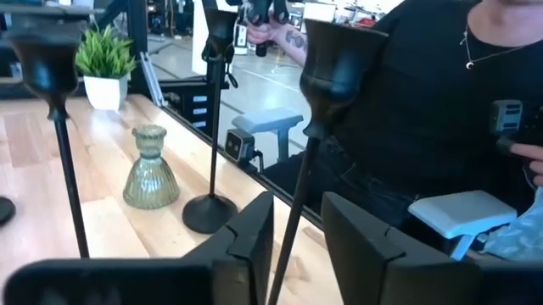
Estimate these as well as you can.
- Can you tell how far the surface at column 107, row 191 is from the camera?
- Close to 30 cm.
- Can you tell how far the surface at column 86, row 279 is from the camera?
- Close to 4 cm.
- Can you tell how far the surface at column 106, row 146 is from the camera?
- Close to 36 cm.
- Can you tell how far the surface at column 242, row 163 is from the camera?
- Close to 38 cm.
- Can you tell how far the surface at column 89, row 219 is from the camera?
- Close to 26 cm.
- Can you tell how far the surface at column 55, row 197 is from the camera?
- Close to 28 cm.
